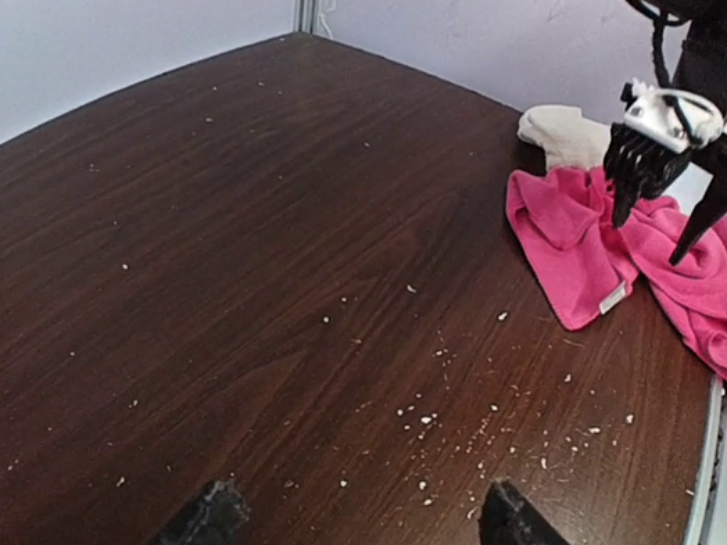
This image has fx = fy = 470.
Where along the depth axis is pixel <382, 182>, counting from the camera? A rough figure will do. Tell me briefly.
Around 16 inches.
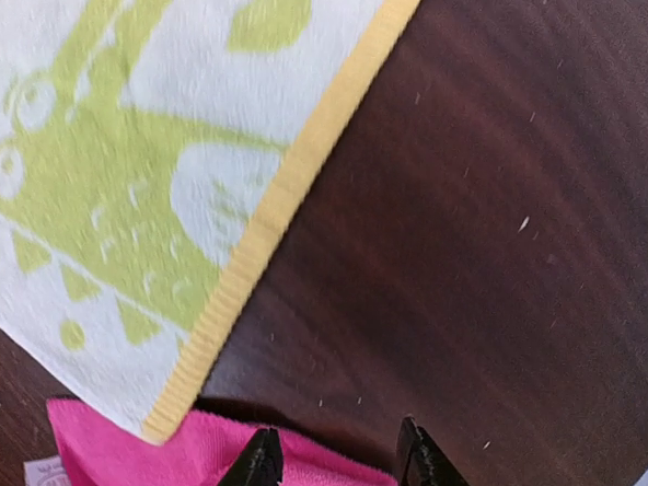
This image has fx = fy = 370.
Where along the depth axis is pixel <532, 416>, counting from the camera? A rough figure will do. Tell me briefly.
Around 6 inches.
